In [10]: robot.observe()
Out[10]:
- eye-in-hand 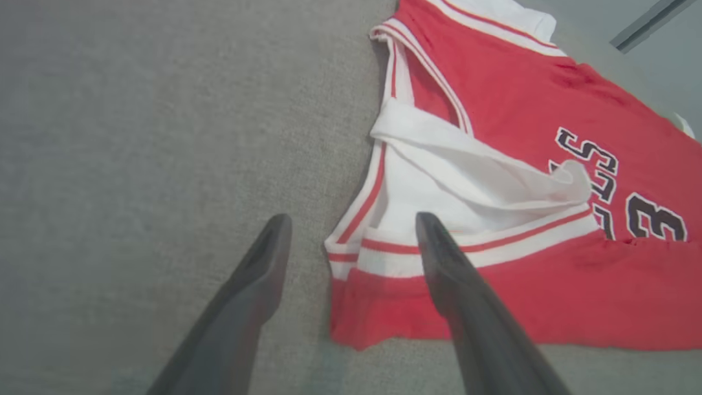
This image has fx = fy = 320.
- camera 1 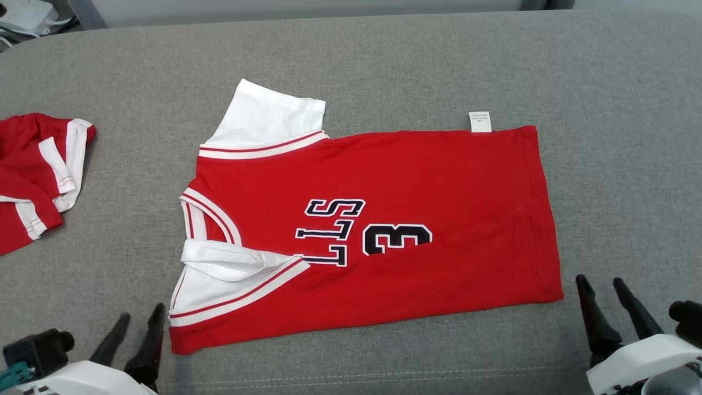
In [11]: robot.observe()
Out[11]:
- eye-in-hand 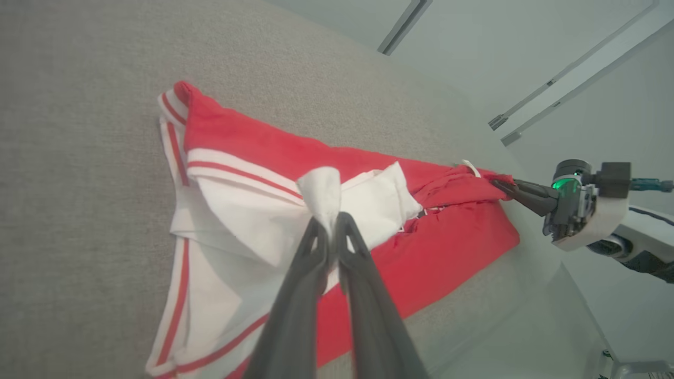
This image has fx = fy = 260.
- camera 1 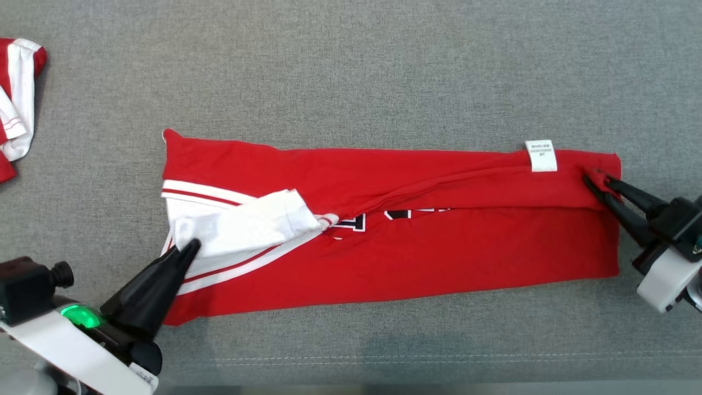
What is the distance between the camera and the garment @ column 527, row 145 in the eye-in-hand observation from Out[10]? about 20.9 cm
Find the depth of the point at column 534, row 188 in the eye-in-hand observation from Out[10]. about 17.3 cm
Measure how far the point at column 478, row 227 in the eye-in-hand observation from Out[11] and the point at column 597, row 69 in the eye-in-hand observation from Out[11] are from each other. about 130.1 cm
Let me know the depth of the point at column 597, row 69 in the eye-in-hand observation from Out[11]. about 102.5 cm
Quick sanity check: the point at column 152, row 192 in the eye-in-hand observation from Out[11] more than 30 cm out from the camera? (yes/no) no
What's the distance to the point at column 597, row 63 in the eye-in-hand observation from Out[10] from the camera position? about 32.6 cm
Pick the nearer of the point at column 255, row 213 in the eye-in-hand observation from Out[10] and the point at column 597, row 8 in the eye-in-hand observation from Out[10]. the point at column 255, row 213 in the eye-in-hand observation from Out[10]
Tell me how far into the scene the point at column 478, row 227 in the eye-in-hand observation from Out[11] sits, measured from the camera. about 32.8 cm
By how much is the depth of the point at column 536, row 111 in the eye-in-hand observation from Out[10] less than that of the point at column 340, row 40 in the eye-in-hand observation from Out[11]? 15.3 cm
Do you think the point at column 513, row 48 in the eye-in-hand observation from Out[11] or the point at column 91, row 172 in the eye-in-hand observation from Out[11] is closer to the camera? the point at column 91, row 172 in the eye-in-hand observation from Out[11]
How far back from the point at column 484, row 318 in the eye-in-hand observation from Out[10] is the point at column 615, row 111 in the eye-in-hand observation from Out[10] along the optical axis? about 21.3 cm
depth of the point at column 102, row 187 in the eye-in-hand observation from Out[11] about 13.3 cm
